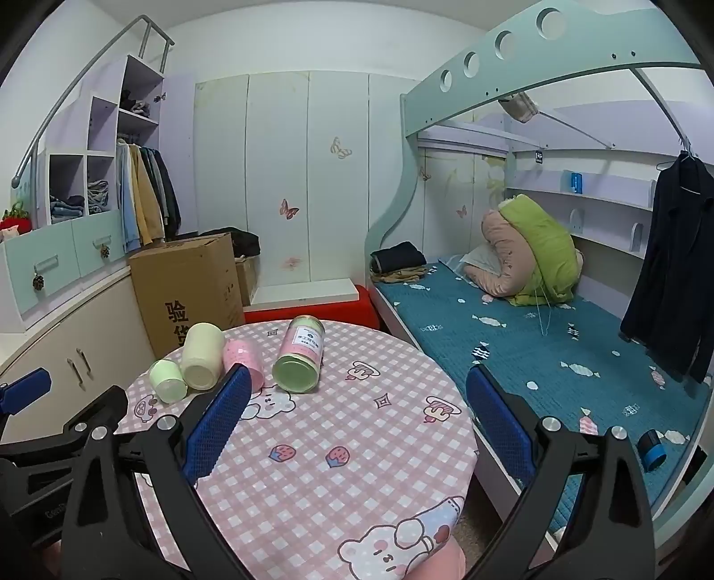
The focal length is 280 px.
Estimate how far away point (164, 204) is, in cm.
125.0
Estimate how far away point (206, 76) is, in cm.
121.1
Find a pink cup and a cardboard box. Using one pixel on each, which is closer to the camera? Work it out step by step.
Pink cup: at (244, 351), depth ≈ 39.2 cm
Cardboard box: at (246, 267), depth ≈ 146.3 cm
Depths: 39.2 < 146.3
Closer: pink cup
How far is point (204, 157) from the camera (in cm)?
142.1
